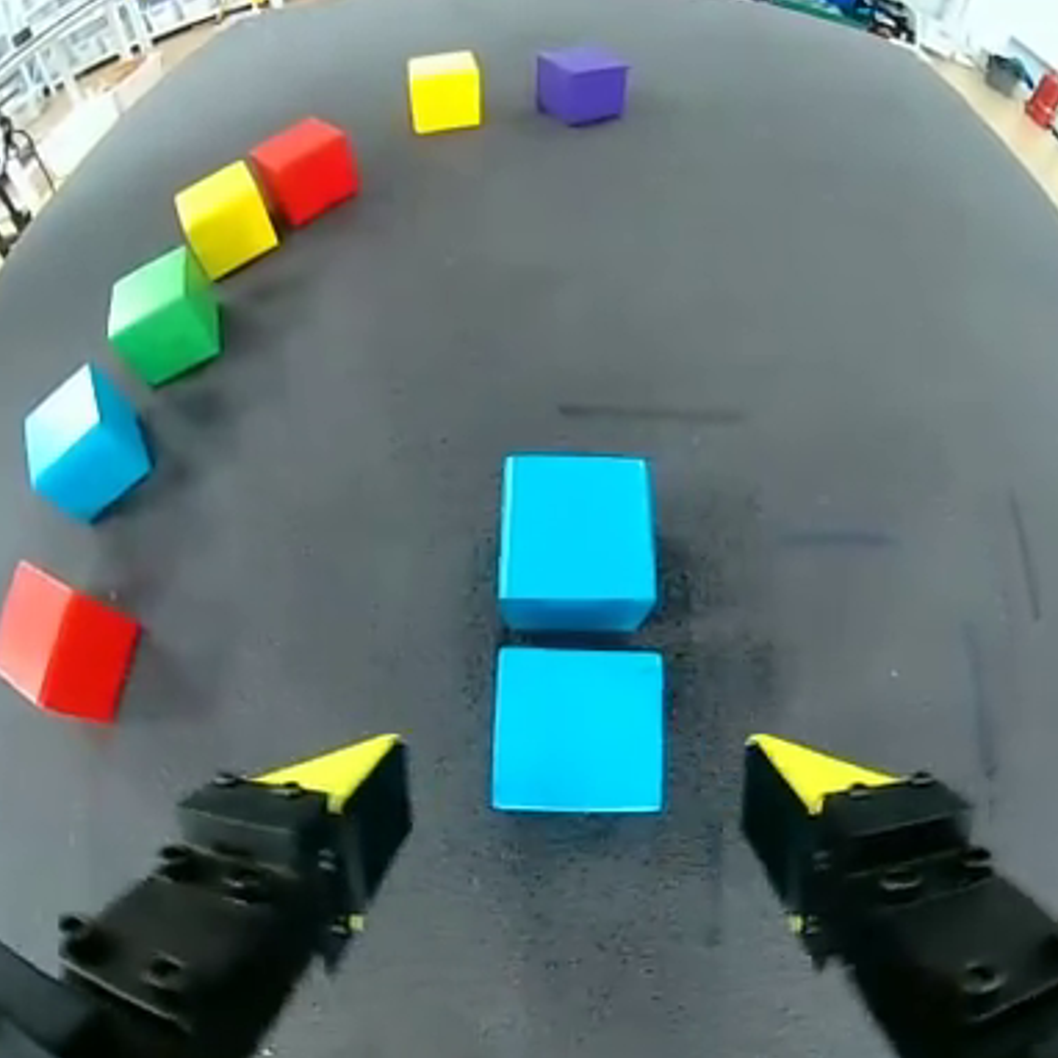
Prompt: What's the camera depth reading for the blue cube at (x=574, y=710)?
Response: 10.0 centimetres

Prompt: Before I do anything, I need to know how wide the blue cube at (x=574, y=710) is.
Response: 2.9 centimetres

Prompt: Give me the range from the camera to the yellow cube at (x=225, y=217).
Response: 15.3 centimetres

